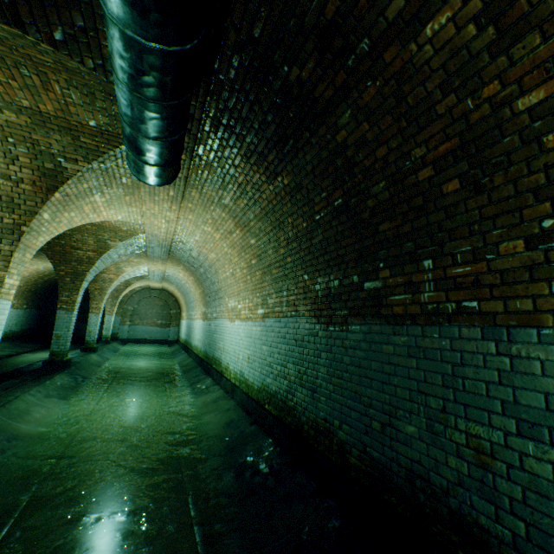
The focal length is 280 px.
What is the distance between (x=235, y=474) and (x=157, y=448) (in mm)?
1855

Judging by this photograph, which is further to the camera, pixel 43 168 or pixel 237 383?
pixel 237 383

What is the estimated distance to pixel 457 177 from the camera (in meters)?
2.08

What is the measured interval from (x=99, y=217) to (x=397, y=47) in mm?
6806

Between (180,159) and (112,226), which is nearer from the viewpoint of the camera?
(180,159)

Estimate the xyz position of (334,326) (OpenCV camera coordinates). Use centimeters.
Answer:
(72, 63, 349)

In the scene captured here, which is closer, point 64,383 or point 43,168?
point 43,168

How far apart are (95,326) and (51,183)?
11108 mm

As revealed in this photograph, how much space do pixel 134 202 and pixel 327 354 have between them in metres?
5.57

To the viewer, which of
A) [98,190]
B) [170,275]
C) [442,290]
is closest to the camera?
[442,290]

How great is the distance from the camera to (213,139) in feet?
13.2

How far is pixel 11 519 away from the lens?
2.78 metres

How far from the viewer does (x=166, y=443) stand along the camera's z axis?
5.02 metres

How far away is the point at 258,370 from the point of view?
5.73 metres

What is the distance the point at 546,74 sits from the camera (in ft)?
5.06

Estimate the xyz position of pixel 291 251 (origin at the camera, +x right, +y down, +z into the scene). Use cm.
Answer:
(24, -42, 456)

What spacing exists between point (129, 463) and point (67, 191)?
4.64 meters

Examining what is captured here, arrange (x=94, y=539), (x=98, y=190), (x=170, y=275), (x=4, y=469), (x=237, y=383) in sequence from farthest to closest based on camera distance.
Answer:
(x=170, y=275) → (x=237, y=383) → (x=98, y=190) → (x=4, y=469) → (x=94, y=539)

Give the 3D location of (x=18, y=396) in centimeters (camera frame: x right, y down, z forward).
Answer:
(-528, 243, 566)

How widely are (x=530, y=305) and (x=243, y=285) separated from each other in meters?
5.92

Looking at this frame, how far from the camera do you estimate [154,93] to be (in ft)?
6.96

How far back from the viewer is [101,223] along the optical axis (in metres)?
8.12

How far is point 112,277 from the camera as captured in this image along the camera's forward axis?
1370 centimetres
